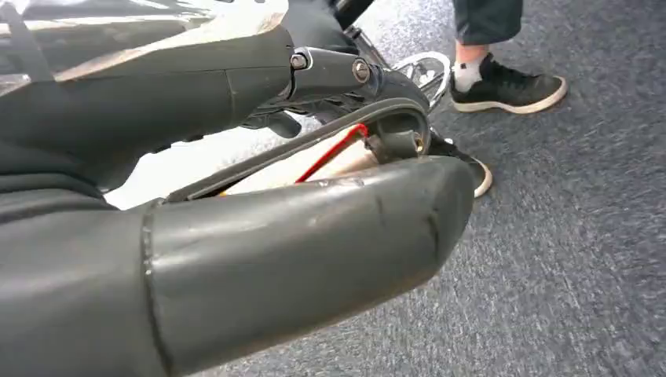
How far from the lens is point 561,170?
705 millimetres

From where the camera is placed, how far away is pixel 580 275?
0.577m

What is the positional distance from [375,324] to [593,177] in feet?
1.769

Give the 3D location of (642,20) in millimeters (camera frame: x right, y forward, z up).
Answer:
(722, 790, 396)

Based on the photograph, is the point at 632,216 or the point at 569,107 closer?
the point at 632,216

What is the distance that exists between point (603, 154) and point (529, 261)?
267mm

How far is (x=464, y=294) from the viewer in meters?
0.683

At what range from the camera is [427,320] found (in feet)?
2.307

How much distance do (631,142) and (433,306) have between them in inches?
19.70

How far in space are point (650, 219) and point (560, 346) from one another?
0.863 feet

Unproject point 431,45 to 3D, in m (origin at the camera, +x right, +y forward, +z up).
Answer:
(0.377, 1.286, 0.551)

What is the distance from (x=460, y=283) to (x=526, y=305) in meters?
0.130

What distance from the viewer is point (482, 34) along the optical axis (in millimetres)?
759

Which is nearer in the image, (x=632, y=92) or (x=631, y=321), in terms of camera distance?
(x=631, y=321)

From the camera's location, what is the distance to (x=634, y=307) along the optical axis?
50.8 centimetres

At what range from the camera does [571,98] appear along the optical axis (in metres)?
0.784

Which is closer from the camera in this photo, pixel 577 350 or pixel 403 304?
pixel 577 350

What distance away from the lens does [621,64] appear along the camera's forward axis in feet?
2.484

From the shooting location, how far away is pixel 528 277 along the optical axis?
2.056 feet

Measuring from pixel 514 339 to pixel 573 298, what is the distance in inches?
4.69

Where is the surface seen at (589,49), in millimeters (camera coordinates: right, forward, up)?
(635, 833, 350)
